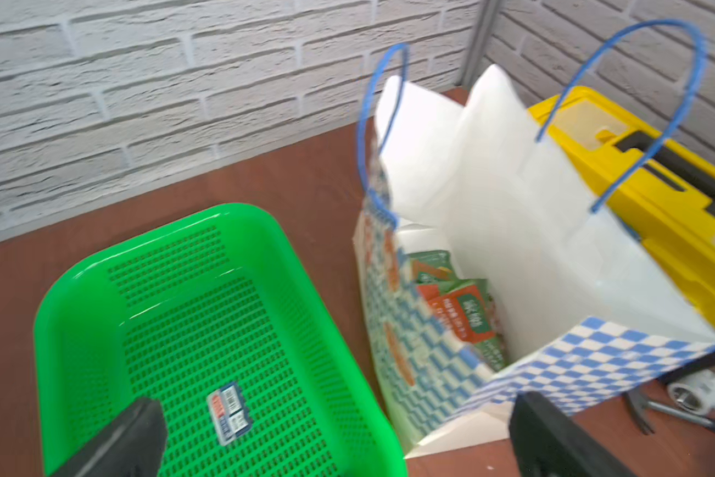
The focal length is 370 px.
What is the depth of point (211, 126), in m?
0.63
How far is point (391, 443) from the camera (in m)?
0.31
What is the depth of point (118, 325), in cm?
45.8
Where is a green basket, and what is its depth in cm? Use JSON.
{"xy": [193, 309], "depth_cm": 47.6}
